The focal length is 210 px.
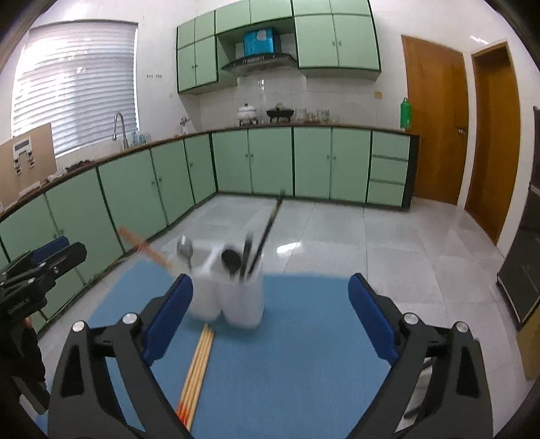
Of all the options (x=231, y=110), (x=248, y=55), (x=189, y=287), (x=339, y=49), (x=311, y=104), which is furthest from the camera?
(x=231, y=110)

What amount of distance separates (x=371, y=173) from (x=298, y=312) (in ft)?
5.556

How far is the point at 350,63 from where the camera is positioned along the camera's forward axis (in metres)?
1.342

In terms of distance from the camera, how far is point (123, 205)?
3.948 ft

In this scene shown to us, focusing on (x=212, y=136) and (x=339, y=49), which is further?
(x=212, y=136)

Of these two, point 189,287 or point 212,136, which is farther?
point 212,136

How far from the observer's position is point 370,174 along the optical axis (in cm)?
168.8

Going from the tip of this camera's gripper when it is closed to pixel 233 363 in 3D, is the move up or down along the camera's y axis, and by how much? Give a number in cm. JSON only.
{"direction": "down", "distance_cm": 17.9}

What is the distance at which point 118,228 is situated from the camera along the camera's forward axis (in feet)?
3.887

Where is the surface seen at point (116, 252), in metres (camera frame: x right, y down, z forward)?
(-1.126, 0.227, 1.186)

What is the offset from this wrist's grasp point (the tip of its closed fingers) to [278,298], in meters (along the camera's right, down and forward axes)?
(0.012, 0.110, 0.246)

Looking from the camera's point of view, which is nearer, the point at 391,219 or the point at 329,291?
the point at 329,291

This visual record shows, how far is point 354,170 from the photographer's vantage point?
1731 millimetres

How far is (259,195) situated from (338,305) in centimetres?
193.5

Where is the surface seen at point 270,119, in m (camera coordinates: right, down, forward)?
(-0.009, -1.100, 2.053)

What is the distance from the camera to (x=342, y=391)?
0.658 ft

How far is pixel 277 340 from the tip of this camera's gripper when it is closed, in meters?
0.225

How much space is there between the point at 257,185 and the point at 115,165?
1417 mm

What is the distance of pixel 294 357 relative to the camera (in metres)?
0.264

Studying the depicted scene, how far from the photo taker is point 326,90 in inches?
74.20

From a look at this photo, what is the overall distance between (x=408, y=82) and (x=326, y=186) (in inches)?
61.54

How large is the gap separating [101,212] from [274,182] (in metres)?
1.597

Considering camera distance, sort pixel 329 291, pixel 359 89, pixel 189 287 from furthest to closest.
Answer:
1. pixel 359 89
2. pixel 329 291
3. pixel 189 287

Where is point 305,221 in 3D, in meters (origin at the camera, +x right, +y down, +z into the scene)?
(0.282, -0.001, 1.694)

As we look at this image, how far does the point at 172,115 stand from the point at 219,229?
158.6cm

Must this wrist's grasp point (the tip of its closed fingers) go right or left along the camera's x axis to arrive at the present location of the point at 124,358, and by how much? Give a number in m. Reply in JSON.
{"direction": "left", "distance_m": 0.050}

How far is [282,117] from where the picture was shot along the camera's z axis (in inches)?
77.24
